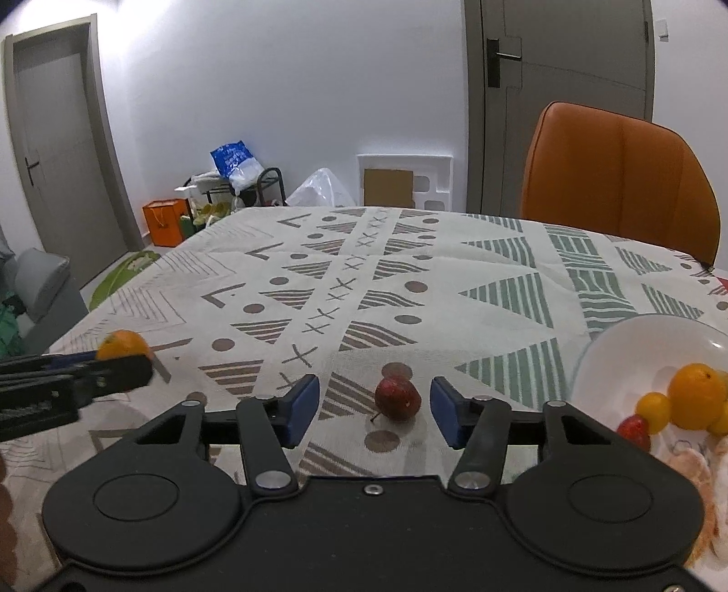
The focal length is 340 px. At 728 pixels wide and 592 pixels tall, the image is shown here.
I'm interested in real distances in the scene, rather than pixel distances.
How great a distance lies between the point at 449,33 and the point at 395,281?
4.758ft

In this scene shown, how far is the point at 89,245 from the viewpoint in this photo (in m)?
1.846

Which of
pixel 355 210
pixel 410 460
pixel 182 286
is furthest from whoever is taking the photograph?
pixel 355 210

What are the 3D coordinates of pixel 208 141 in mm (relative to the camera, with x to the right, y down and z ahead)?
(-1027, -989, 1767)

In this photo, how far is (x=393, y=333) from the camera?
0.230m

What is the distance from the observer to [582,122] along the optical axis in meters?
0.483

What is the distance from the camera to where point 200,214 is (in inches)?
74.17

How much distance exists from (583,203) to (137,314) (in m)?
0.689

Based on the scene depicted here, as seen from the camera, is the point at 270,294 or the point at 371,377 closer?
the point at 371,377

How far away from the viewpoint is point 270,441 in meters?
0.070

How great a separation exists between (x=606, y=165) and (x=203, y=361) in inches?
27.62

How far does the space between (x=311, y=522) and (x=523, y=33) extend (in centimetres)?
165.0

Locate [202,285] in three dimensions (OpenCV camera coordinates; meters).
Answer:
(-0.173, -0.015, 0.312)

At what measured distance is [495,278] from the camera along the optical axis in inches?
11.01

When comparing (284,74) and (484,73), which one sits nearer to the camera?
(484,73)

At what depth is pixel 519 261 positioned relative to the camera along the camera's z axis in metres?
0.300

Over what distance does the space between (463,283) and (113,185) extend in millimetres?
2751

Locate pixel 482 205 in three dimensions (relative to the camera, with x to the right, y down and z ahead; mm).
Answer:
(526, -460, 1536)

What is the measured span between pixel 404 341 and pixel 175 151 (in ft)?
7.797

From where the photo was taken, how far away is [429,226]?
376 mm

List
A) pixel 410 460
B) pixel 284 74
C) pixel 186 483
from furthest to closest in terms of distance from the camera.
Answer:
pixel 284 74 > pixel 410 460 > pixel 186 483

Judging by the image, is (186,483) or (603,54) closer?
(186,483)

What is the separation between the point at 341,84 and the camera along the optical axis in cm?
139.5
